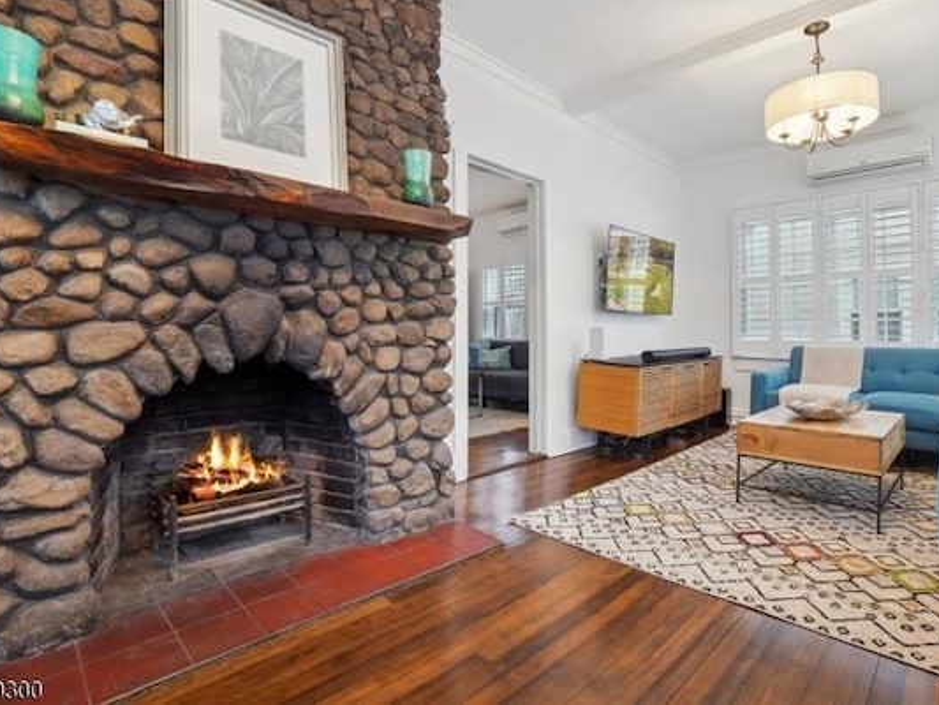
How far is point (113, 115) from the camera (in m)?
1.57
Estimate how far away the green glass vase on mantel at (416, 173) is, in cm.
235.7
